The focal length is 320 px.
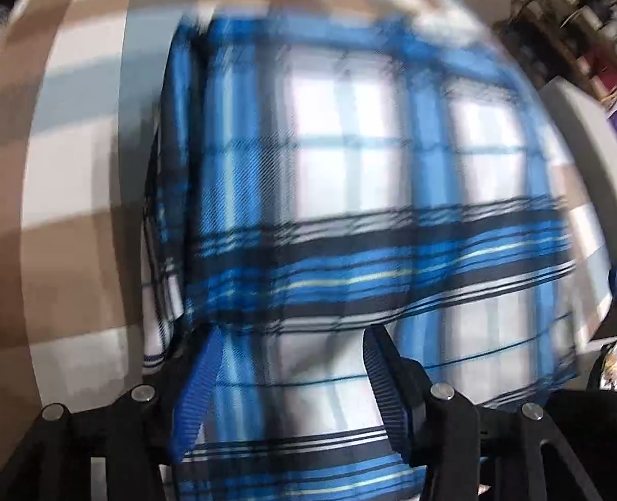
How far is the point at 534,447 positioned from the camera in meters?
0.048

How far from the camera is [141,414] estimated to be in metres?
0.059

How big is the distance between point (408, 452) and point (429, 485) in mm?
15

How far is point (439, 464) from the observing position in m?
0.048

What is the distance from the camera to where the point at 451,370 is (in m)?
0.134

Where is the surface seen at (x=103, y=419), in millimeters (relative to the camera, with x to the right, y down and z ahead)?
(-50, 42, 59)

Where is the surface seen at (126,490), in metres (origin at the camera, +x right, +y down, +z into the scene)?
(-0.032, 0.043, 0.038)

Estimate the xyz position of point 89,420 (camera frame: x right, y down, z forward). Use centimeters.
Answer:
(-5.3, 4.2, 5.7)

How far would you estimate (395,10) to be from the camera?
0.261 metres

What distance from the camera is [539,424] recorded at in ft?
0.178

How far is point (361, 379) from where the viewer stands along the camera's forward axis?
120mm

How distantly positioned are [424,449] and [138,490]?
5.9 centimetres

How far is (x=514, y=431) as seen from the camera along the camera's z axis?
0.185 feet

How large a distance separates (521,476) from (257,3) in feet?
0.980

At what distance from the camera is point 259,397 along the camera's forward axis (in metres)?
0.111

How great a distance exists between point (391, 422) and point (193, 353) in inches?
2.34

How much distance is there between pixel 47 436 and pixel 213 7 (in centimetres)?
26.2
